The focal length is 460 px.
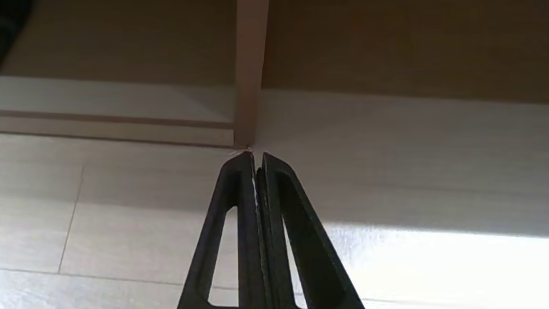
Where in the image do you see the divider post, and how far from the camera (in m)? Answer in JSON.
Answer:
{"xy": [252, 33], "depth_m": 0.604}

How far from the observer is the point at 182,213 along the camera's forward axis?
2.479 feet

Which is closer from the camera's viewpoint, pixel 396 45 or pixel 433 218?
pixel 433 218

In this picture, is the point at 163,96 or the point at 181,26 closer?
the point at 163,96

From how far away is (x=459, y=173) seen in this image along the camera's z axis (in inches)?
32.93

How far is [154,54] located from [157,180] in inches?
9.00

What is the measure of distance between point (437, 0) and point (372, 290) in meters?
0.644

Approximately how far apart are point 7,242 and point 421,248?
0.667m

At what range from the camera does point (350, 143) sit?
0.850m

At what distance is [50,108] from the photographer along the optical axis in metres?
0.754

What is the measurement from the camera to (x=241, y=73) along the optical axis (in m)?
0.662

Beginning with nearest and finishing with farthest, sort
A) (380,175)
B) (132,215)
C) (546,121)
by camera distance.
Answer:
1. (132,215)
2. (380,175)
3. (546,121)

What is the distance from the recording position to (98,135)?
0.802 meters

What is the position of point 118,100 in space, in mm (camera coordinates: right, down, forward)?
(-265, -91, 772)

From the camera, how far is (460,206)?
805 mm

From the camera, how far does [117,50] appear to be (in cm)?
82.7

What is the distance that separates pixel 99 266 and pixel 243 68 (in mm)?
376

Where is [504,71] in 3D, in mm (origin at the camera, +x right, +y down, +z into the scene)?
(431, -156, 958)
